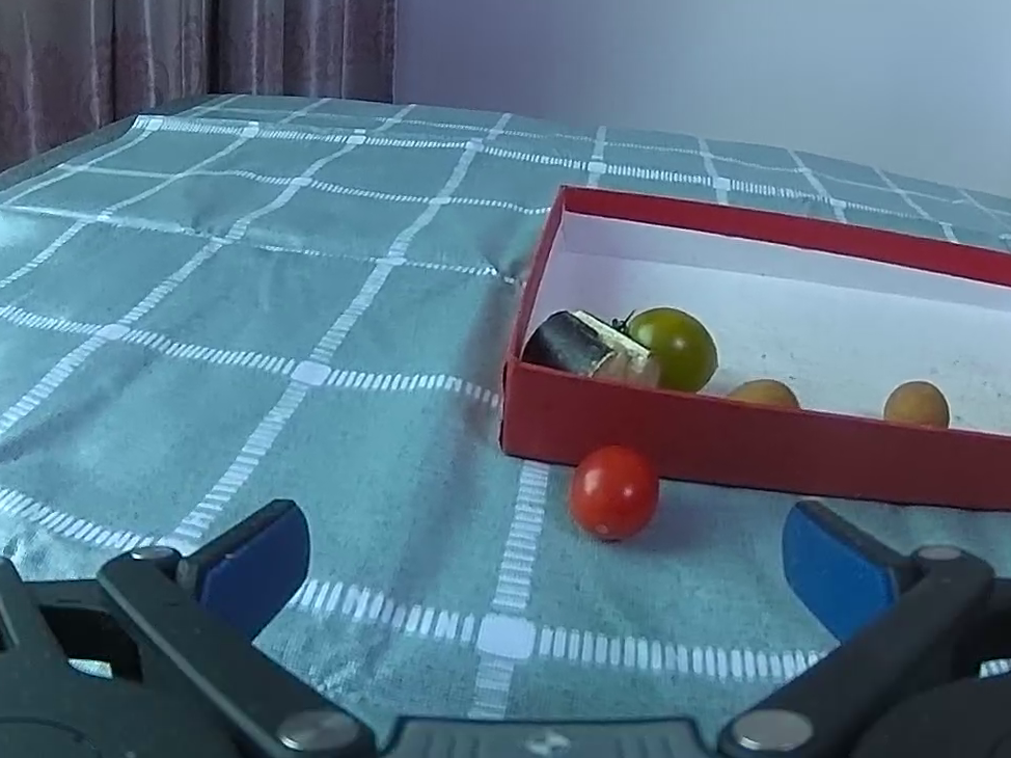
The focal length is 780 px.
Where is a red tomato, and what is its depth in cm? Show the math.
Pixel: (618, 490)
Endpoints: (599, 537), (628, 449)
Size in the image = √((628 - 599)² + (537 - 449)²) = 93 px
Physical size ≈ 2.6 cm
Distance from the camera = focal length · physical size / size in the image = 780 · 2.6 / 93 = 21.8 cm
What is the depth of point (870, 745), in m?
0.056
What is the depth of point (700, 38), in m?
1.160
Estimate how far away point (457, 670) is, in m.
0.164
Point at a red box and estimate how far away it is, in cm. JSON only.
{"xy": [842, 313], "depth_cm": 36.2}
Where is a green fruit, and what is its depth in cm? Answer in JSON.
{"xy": [681, 345], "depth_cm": 26.5}
